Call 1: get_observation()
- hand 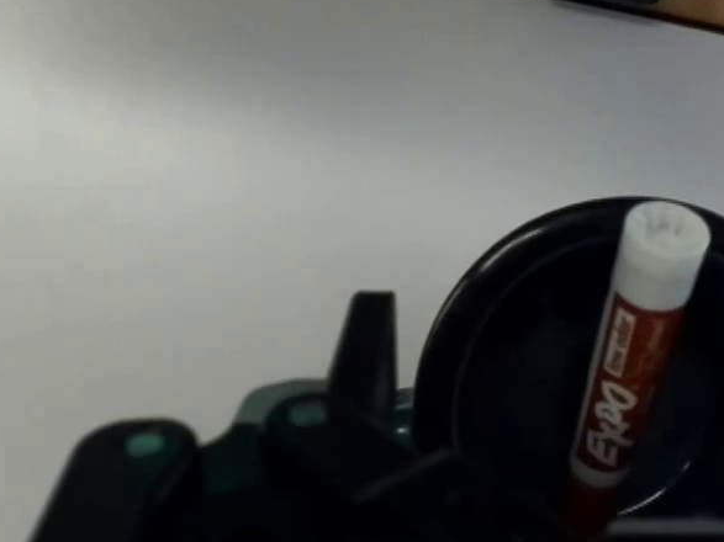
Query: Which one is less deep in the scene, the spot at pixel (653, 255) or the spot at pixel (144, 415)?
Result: the spot at pixel (653, 255)
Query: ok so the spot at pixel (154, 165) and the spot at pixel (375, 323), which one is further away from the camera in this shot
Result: the spot at pixel (154, 165)
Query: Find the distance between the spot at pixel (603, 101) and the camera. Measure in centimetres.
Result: approximately 29.7 centimetres
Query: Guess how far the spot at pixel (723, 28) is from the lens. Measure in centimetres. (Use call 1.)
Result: approximately 29.7 centimetres
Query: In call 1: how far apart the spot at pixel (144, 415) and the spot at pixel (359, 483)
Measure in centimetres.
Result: approximately 22.8 centimetres
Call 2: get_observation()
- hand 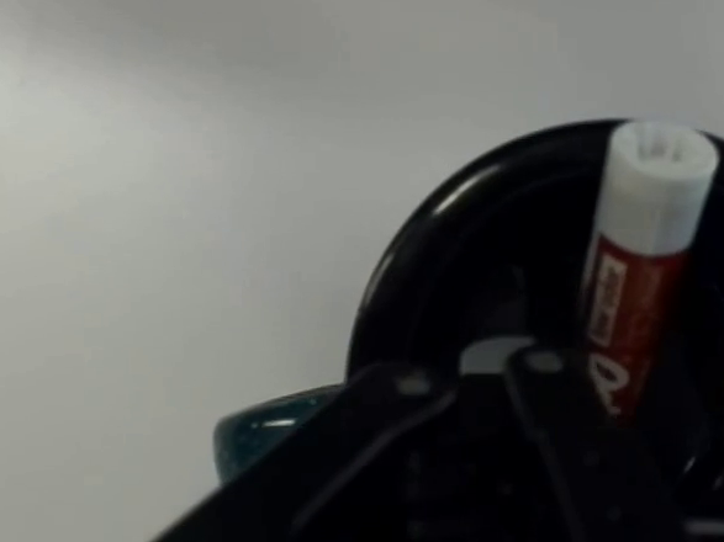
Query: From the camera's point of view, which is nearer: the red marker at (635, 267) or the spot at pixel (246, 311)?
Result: the red marker at (635, 267)
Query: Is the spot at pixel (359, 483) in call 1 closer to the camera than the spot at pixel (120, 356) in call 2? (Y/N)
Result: Y
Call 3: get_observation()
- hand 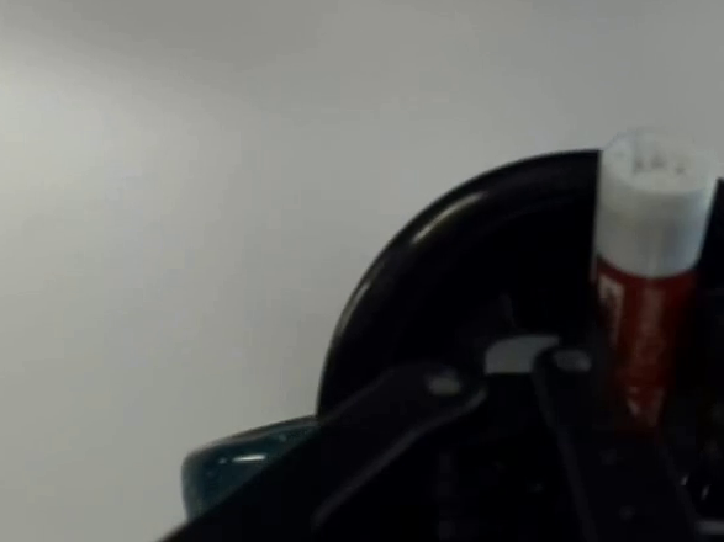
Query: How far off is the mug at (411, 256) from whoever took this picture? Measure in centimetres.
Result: approximately 17.2 centimetres
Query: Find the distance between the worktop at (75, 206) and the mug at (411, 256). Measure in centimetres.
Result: approximately 12.7 centimetres
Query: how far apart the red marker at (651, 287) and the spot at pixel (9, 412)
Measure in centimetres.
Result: approximately 18.0 centimetres
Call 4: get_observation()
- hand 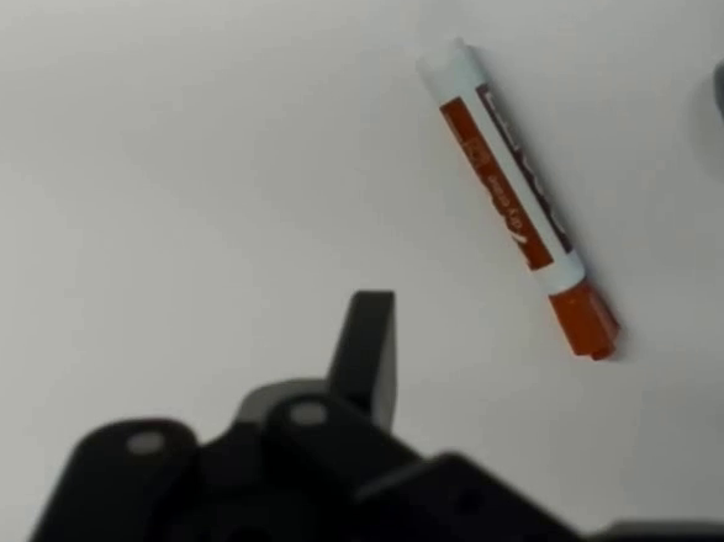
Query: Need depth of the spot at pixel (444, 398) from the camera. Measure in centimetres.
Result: approximately 33.7 centimetres
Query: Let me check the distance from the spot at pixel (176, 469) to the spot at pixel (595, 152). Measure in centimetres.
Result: approximately 23.6 centimetres
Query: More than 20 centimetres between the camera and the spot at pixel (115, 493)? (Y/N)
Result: N
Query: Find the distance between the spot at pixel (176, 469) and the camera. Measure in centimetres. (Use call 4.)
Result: approximately 10.7 centimetres
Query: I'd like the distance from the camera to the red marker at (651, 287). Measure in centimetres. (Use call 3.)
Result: approximately 15.6 centimetres
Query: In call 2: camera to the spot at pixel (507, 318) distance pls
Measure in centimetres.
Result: approximately 19.1 centimetres
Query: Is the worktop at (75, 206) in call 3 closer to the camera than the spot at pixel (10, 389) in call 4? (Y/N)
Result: Y
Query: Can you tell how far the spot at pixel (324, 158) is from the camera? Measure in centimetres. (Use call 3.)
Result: approximately 25.9 centimetres
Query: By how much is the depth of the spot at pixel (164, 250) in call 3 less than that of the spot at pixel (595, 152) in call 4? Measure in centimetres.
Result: 5.0 centimetres
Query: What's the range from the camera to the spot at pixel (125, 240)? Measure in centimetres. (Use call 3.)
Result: approximately 26.0 centimetres
